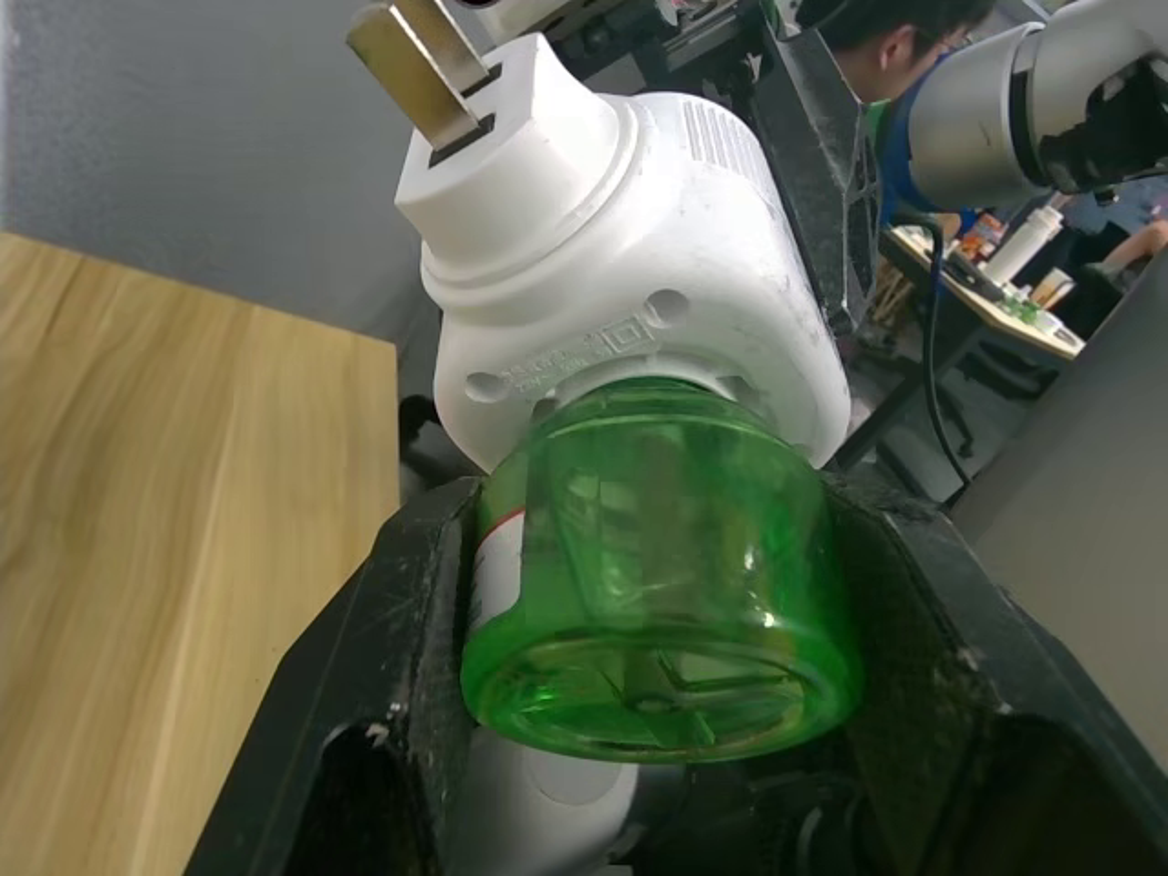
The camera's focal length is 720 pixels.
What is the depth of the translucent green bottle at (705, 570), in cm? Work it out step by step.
True span ≈ 3.7 cm
Opposite edges: (475, 574), (836, 568)
Span in pixels = sqrt((836 - 475)^2 + (574 - 568)^2) = 361 px
Depth = focal length * true span / span in pixels = 720 * 3.7 / 361 = 7.4 cm
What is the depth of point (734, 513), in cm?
7.4
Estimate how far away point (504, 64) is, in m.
0.09
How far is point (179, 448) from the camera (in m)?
0.39
